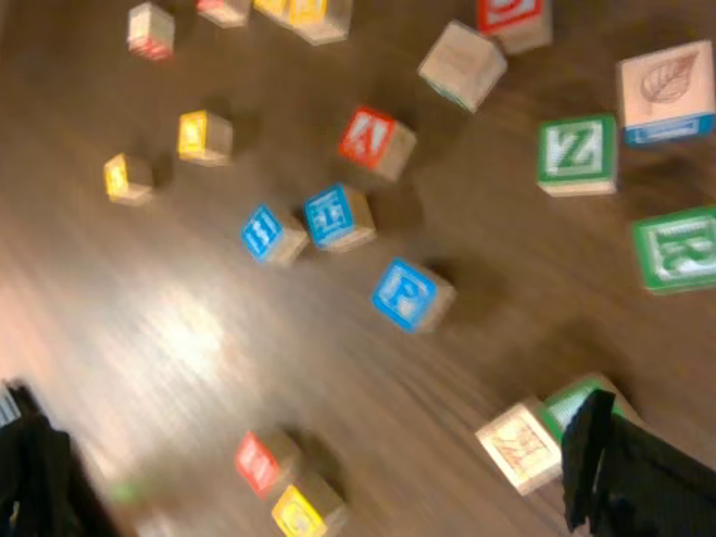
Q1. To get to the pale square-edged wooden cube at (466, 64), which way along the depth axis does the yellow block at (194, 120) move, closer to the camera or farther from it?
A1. closer

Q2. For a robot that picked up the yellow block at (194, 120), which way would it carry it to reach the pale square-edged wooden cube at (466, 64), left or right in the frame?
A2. right

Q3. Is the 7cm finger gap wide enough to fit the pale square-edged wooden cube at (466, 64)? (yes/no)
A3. Yes

